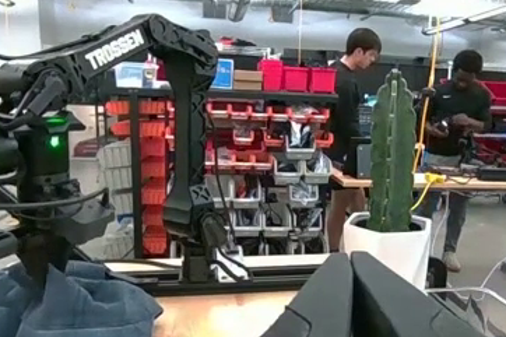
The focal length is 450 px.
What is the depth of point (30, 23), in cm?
495.0
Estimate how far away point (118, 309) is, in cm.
57.2
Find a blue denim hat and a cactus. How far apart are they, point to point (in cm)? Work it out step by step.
Blue denim hat: at (87, 325), depth ≈ 53.9 cm
Cactus: at (392, 112), depth ≈ 67.1 cm
Offset across the image ≈ 47.9 cm
Depth offset = 67.1 - 53.9 = 13.2 cm
Distance = √(offset across the image² + depth offset²) = √(47.9² + 13.2²) = 49.7 cm
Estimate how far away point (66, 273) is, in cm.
63.3
